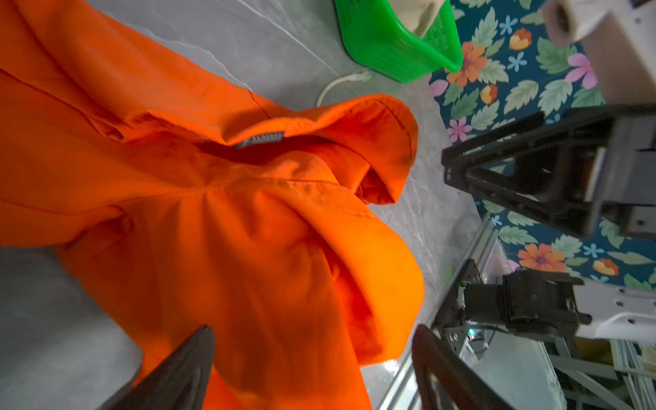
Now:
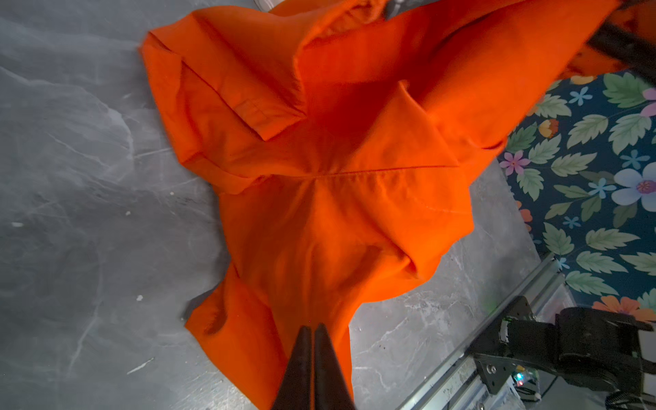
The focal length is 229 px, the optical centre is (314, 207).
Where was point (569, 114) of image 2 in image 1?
[506, 80]
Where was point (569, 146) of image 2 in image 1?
[505, 111]
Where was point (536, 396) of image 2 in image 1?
[484, 345]
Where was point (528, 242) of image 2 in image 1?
[471, 205]
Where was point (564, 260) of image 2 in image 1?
[498, 218]
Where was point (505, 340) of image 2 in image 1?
[463, 306]
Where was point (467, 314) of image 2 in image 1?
[430, 288]
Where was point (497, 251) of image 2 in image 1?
[450, 219]
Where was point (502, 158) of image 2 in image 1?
[448, 125]
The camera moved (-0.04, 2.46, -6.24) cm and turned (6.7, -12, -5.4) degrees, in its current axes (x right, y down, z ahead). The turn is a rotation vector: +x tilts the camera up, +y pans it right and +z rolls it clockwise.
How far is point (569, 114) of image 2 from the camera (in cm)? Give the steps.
Match in image 1: (506, 80)
Lens distortion: small, but non-square pixels can throw off triangulation
Estimated depth ~ 50.7 cm
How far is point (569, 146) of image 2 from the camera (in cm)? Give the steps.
Match in image 1: (505, 111)
Lens distortion: small
With the camera's turn undone = (505, 111) rotated by (-6.7, 12, 5.4) degrees = (603, 147)
Disparity in x = 603 - 569 = 34 px
Pixels from centre = 603 - 314 = 289 px
Depth = (focal length * move right - pixels from centre * move ahead) / disparity = (229 * (-0.04) - 289 * (-6.24)) / 34 = (-9.16 - (-1803.36)) / 34 = 1794.2 / 34 = 52.8 cm
